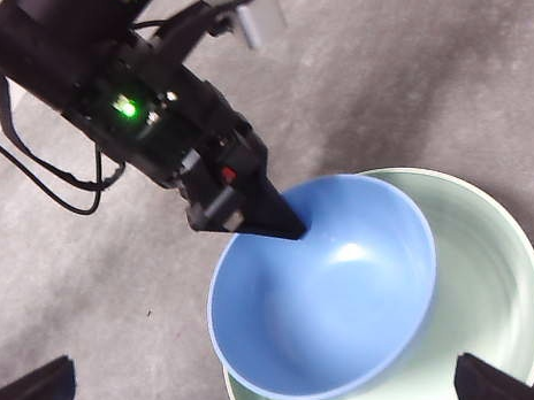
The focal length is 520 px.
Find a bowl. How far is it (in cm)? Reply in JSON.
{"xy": [330, 289], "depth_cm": 33.8}
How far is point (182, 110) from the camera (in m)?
0.262
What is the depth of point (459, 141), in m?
0.353
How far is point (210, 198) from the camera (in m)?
0.284
